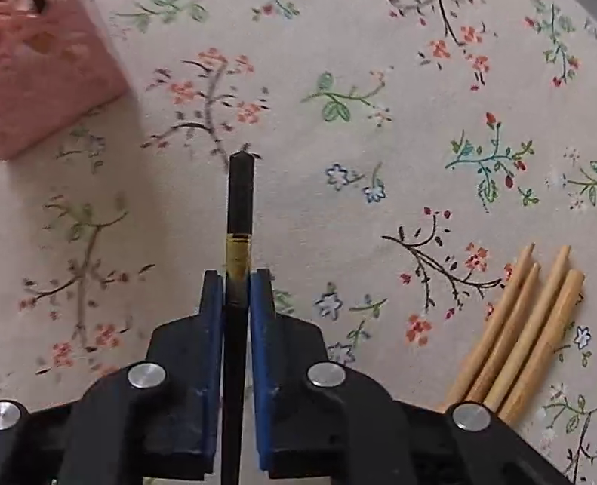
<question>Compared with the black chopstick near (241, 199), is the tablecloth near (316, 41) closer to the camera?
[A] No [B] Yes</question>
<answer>A</answer>
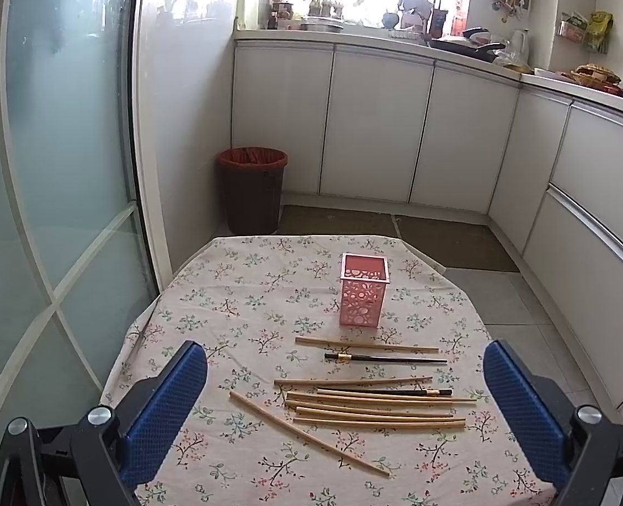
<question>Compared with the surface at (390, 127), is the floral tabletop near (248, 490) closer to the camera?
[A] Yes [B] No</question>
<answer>A</answer>
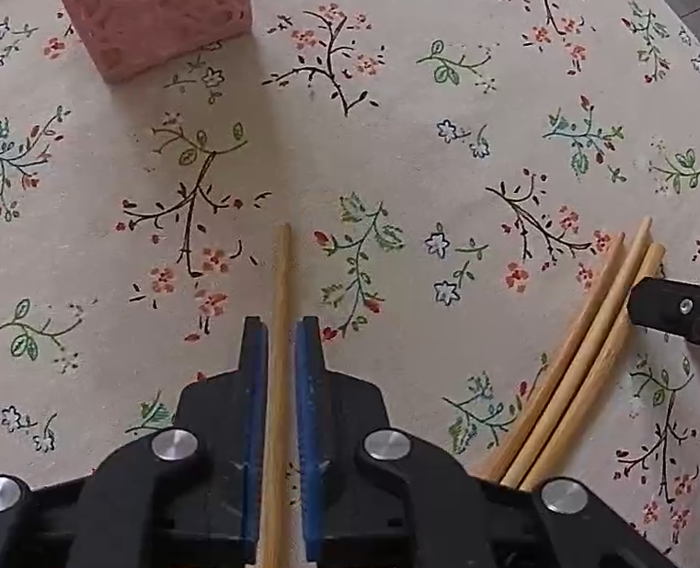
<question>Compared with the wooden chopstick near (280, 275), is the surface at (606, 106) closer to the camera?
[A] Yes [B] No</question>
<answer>B</answer>
